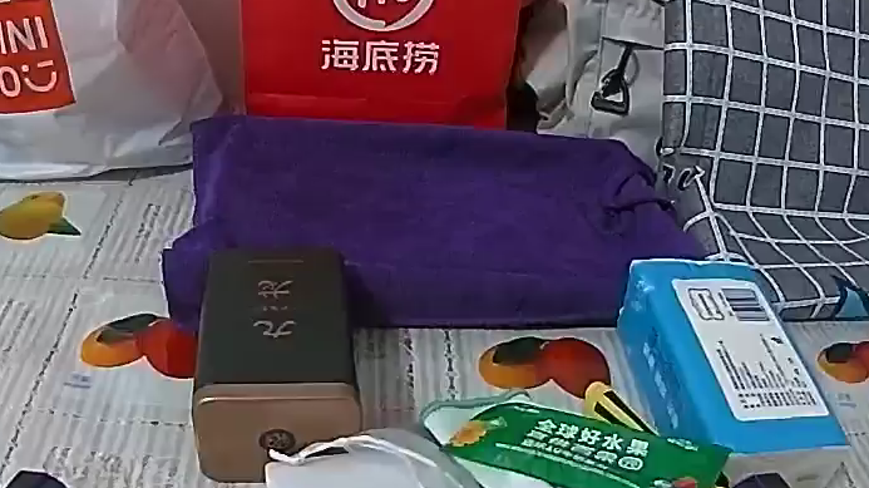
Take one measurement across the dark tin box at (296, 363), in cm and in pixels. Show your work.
Physical size ≈ 7.8 cm
Endpoints: (195, 369), (355, 360)
Apparent size = √((355 - 195)² + (369 - 360)²) = 160 px
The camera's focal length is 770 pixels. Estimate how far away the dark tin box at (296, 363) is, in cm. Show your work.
Depth = focal length · physical size / apparent size = 770 · 7.8 / 160 = 37.5 cm
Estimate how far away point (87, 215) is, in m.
0.55
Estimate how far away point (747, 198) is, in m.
0.61
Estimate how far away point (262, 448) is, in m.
0.37
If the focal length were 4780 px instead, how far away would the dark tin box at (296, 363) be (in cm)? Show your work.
Depth = focal length · physical size / apparent size = 4780 · 7.8 / 160 = 233.0 cm
